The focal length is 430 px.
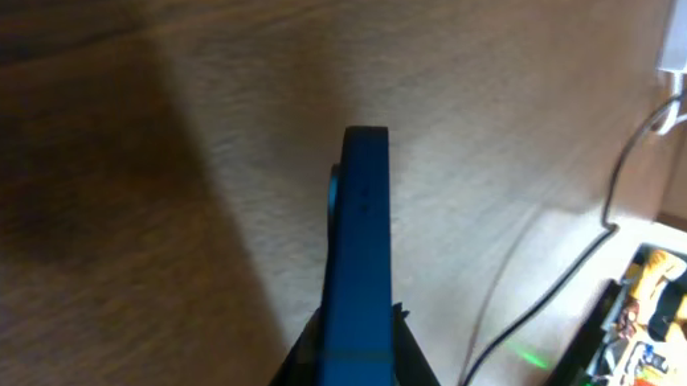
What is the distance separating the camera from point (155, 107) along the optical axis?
0.089m

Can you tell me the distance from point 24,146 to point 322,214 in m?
0.077

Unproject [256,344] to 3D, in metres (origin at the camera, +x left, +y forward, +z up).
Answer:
(0.026, 0.132, -0.045)

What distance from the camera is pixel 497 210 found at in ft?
0.743

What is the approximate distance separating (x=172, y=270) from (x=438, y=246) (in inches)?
4.80

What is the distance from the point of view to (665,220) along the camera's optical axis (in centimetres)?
82.1

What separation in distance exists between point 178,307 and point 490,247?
0.177 metres

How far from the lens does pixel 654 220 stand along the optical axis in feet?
2.450

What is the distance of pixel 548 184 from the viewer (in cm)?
27.3

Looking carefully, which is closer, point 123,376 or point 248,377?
point 123,376

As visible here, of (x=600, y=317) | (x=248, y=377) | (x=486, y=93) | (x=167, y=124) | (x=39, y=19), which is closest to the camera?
(x=39, y=19)

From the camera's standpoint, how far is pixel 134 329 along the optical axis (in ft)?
0.336

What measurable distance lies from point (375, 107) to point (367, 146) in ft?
0.167

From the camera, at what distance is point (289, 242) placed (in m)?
0.128

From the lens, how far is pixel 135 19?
0.081 metres

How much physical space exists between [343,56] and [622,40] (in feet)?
0.900

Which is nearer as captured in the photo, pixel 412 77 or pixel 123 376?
pixel 123 376

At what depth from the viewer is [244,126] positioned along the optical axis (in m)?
0.105

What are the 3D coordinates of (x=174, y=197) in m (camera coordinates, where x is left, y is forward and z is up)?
(0.038, 0.098, -0.001)

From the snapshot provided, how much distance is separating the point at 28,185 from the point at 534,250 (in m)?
0.288

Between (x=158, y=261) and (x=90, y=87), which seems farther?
(x=158, y=261)

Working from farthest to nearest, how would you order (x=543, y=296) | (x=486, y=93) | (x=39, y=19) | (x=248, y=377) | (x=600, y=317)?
(x=600, y=317), (x=543, y=296), (x=486, y=93), (x=248, y=377), (x=39, y=19)

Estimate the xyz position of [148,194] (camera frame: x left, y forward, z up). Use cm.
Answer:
(4.2, 9.4, 0.0)
